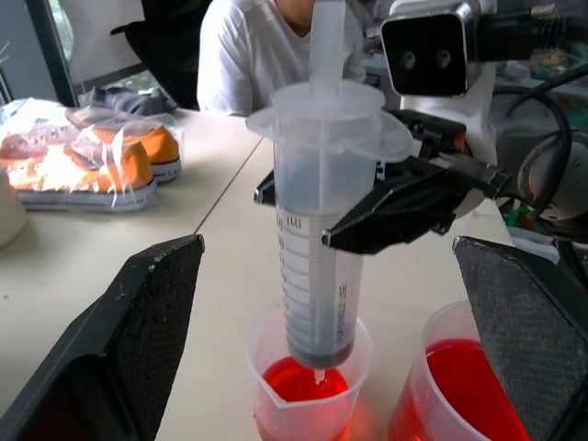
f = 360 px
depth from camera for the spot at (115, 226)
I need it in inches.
17.4 inches

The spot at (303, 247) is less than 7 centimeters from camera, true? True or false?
false

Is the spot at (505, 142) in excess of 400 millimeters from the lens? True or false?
false

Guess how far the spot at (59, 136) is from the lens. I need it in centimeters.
45.6 centimeters

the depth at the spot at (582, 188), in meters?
0.236 meters

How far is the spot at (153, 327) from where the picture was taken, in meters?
0.070 meters

